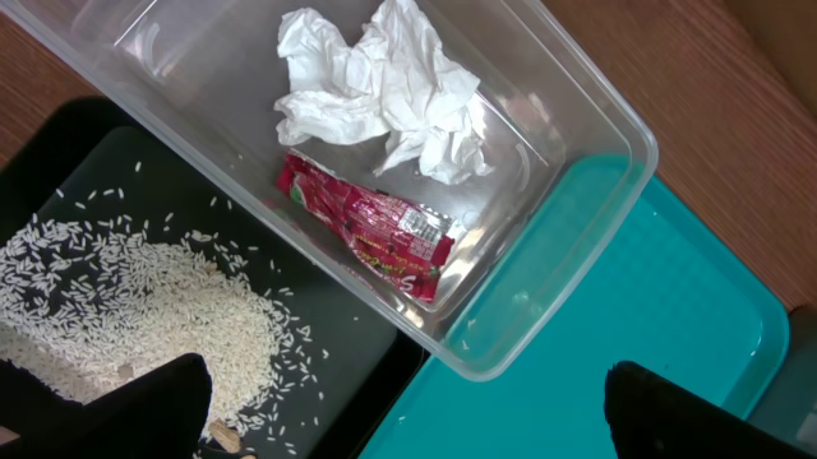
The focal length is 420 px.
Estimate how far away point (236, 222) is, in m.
0.295
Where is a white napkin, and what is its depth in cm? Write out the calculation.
Location: (375, 88)
Edge pixels: (291, 92), (474, 92)
Size in the image = 474 − 291 = 183 px
True size ≈ 11.9 cm
Distance from the camera = focal length × true size ÷ size in the image = 420 × 11.9 ÷ 183 = 27.3 cm
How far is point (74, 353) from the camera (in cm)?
27.6
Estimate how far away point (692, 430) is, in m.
0.068
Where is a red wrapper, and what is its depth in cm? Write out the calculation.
Location: (392, 233)
Edge pixels: (278, 182), (442, 264)
Size in the image = √((442 − 278)² + (264 − 182)²) = 183 px
True size ≈ 13.0 cm
Distance from the camera = focal length × true size ÷ size in the image = 420 × 13.0 ÷ 183 = 29.8 cm
